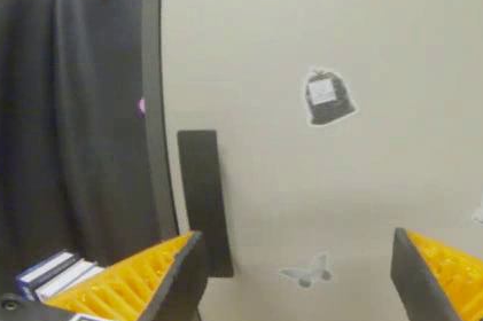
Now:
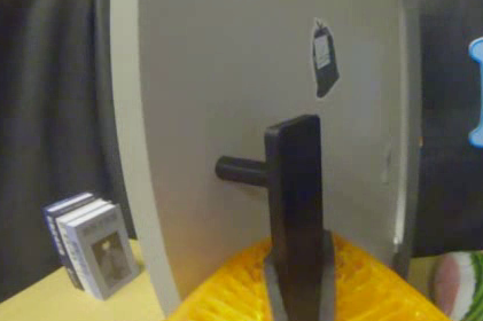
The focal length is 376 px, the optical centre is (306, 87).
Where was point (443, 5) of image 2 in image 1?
hidden
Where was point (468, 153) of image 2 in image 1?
out of view
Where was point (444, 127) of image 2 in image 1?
hidden
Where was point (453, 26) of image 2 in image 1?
hidden
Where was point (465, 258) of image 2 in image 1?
out of view
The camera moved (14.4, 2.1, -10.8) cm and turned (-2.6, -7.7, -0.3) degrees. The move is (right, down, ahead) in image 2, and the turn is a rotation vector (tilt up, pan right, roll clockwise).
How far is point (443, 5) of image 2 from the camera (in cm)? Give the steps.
Same point in image 1: hidden, so can't triangulate
Estimated depth ≈ 80.7 cm
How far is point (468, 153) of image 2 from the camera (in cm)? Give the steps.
Same point in image 1: out of view, so can't triangulate
Estimated depth ≈ 82.9 cm
